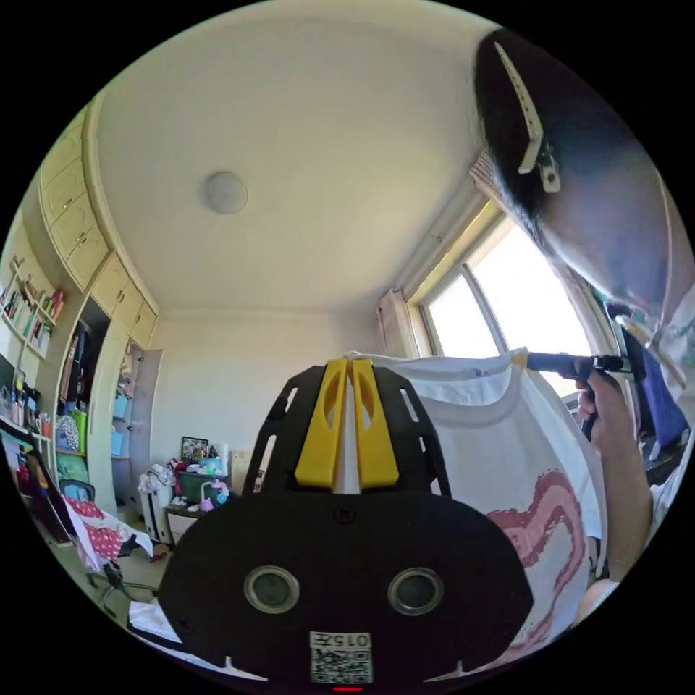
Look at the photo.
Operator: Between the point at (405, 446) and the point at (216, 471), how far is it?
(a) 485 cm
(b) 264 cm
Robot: (b) 264 cm
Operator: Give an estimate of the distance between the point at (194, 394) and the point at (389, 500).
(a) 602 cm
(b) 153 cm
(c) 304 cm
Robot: (c) 304 cm
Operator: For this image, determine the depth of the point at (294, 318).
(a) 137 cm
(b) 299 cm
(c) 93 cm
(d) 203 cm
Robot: (b) 299 cm
